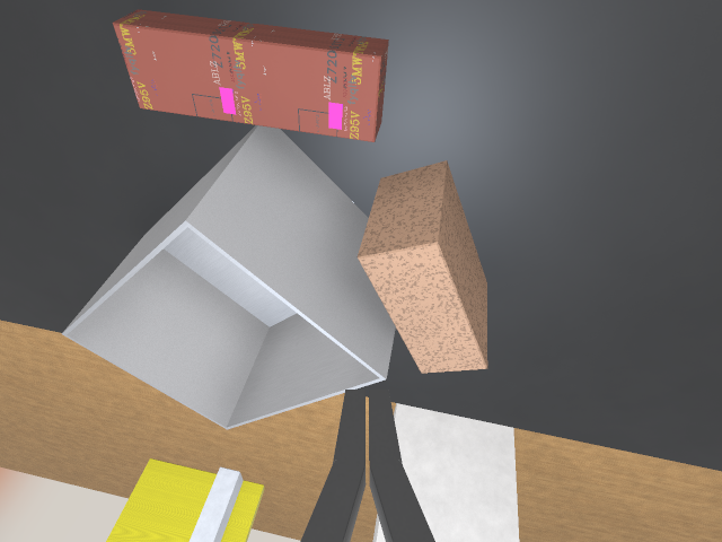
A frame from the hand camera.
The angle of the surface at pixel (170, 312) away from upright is 0 degrees.
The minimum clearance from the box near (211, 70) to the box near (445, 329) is 0.03 m.
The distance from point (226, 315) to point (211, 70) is 0.20 m.
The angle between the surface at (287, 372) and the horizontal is 90 degrees.
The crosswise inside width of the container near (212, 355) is 0.12 m.
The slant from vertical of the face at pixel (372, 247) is 0 degrees.
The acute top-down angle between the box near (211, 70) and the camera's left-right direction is 3 degrees.
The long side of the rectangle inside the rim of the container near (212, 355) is 0.15 m.
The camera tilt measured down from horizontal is 44 degrees.
